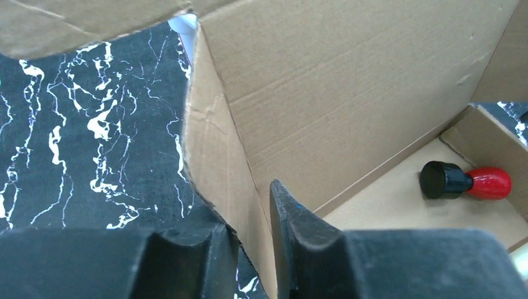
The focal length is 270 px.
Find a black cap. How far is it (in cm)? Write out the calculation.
Location: (444, 180)
Edges: (446, 162), (446, 198)
Size in the image = 198 - 162 = 36 px
Actual size ≈ 3.7 cm
Depth = focal length * actual size / size in the image = 270 * 3.7 / 36 = 27.8 cm
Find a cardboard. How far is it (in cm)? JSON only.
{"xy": [336, 83], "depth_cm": 15.7}
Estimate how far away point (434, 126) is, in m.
0.288
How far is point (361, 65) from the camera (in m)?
0.158
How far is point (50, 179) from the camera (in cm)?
30.3
